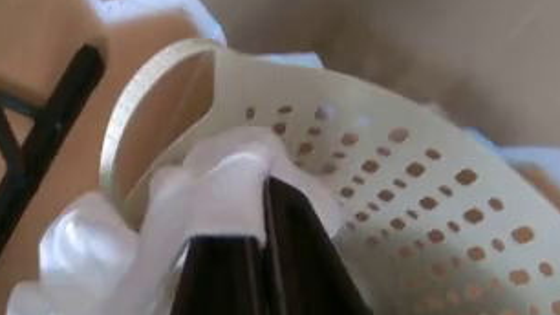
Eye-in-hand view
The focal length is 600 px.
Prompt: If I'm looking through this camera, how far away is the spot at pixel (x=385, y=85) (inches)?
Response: 33.8 in

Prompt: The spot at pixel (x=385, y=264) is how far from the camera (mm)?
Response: 752 mm

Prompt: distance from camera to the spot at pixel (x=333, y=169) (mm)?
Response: 645 mm

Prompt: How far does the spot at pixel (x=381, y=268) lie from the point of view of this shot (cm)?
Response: 75.9 cm

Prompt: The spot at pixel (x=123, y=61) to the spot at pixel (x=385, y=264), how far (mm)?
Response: 457 mm

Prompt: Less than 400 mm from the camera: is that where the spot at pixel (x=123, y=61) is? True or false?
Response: false

